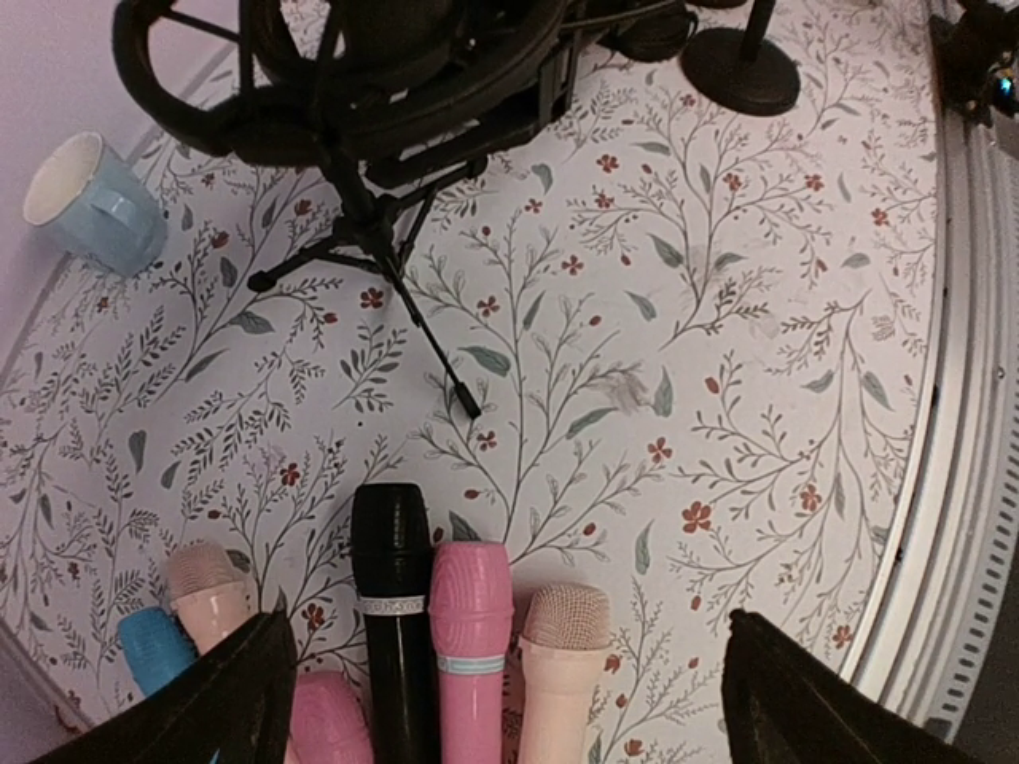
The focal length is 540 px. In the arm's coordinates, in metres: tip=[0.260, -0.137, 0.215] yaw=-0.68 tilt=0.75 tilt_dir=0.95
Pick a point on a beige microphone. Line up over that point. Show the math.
Beige microphone: pixel (564, 643)
Spot straight below the gripper: (527, 578)
Gap right in the picture ≈ 0.018 m
Gap up in the picture ≈ -0.030 m
Picture right, in the arm's axes = (cos(yaw), sin(yaw)) = (cos(-0.68), sin(-0.68)) = (0.778, -0.629)
Picture up, in the arm's axes = (-sin(yaw), cos(yaw)) = (0.629, 0.778)
Move = gap right × picture right + gap up × picture up = 0.018 × (0.778, -0.629) + (-0.030) × (0.629, 0.778) = (-0.005, -0.035) m
New position = tip + move = (0.260, -0.137) + (-0.005, -0.035) = (0.255, -0.172) m
Length of the move = √((-0.005)² + (-0.035)²) = 0.035 m
Lined up before moving (within 0.02 m)? 0.035 ≥ 0.02, so no
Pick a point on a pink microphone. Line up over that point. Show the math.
Pink microphone: pixel (472, 584)
Spot straight below the gripper: (527, 578)
Gap right in the picture ≈ -0.026 m
Gap up in the picture ≈ -0.001 m
Picture right, in the arm's axes = (cos(yaw), sin(yaw)) = (cos(-0.68), sin(-0.68)) = (0.778, -0.629)
Picture up, in the arm's axes = (-sin(yaw), cos(yaw)) = (0.629, 0.778)
Move = gap right × picture right + gap up × picture up = -0.026 × (0.778, -0.629) + (-0.001) × (0.629, 0.778) = (-0.021, 0.016) m
New position = tip + move = (0.260, -0.137) + (-0.021, 0.016) = (0.239, -0.121) m
Length of the move = √((-0.021)² + 0.016²) = 0.026 m
Lined up before moving (within 0.02 m)? 0.026 ≥ 0.02, so no
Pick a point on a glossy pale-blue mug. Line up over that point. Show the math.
Glossy pale-blue mug: pixel (86, 199)
Spot straight below the gripper: (527, 578)
Gap right in the picture ≈ -0.291 m
Gap up in the picture ≈ 0.221 m
Picture right, in the arm's axes = (cos(yaw), sin(yaw)) = (cos(-0.68), sin(-0.68)) = (0.778, -0.629)
Picture up, in the arm's axes = (-sin(yaw), cos(yaw)) = (0.629, 0.778)
Move = gap right × picture right + gap up × picture up = -0.291 × (0.778, -0.629) + 0.221 × (0.629, 0.778) = (-0.087, 0.355) m
New position = tip + move = (0.260, -0.137) + (-0.087, 0.355) = (0.173, 0.218) m
Length of the move = √((-0.087)² + 0.355²) = 0.366 m
Lined up before moving (within 0.02 m)? 0.366 ≥ 0.02, so no
